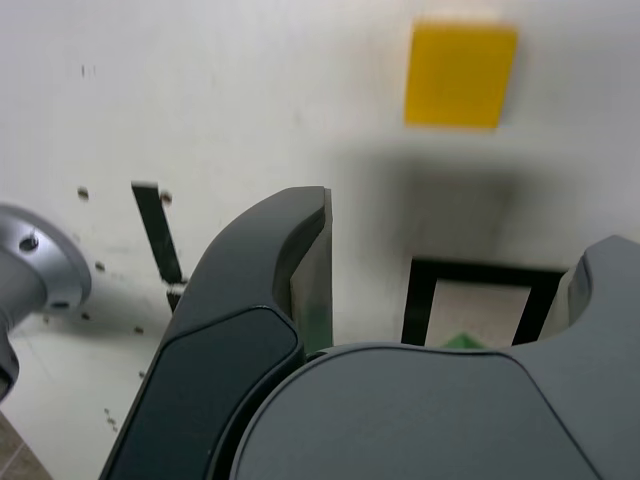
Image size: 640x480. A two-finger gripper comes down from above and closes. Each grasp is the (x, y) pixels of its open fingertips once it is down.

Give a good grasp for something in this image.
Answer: [[383, 69], [522, 76]]

